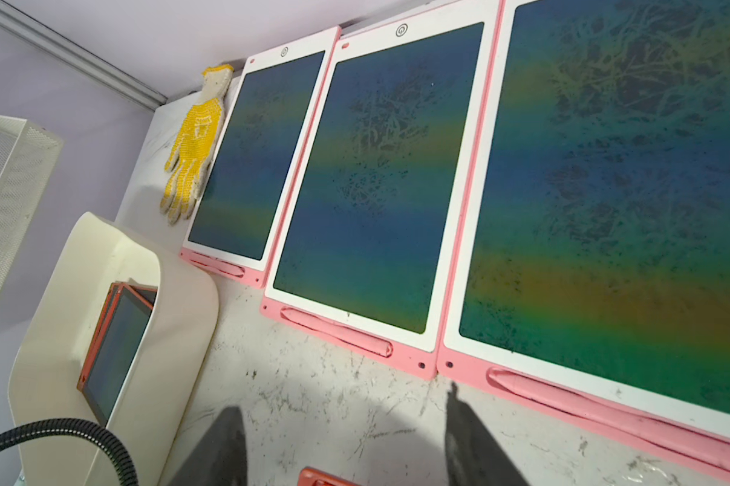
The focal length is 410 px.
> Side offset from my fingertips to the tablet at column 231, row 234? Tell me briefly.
12.6 cm to the left, approximately.
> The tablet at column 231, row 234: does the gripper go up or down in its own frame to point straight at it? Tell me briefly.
The gripper should go down.
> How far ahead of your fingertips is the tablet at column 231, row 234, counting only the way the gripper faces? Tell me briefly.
Estimated 33.6 cm.
